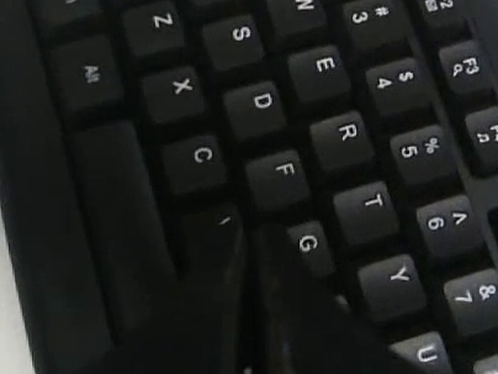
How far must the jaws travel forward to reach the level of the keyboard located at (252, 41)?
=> 58 mm.
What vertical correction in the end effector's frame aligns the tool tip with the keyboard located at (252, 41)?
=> Up: 40 mm.
